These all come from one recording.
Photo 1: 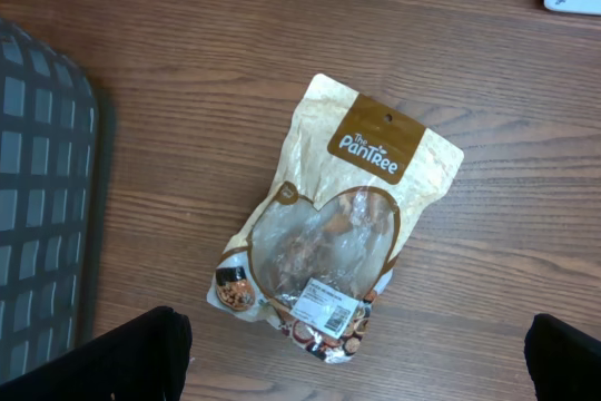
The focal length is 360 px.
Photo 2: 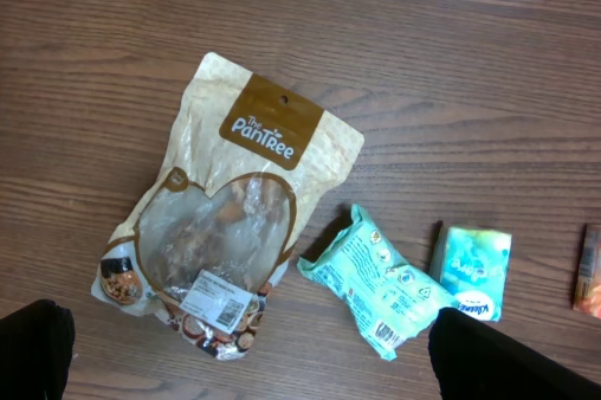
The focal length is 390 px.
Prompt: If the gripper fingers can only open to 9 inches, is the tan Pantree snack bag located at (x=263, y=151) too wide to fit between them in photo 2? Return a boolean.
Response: false

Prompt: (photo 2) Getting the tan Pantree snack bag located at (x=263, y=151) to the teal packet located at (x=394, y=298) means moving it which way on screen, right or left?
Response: right

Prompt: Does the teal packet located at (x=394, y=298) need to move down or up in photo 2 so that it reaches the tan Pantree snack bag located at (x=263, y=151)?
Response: up

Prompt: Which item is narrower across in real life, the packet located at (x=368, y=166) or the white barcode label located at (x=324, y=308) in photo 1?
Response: white barcode label

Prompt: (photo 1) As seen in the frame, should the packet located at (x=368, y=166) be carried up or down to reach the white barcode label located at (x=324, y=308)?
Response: down

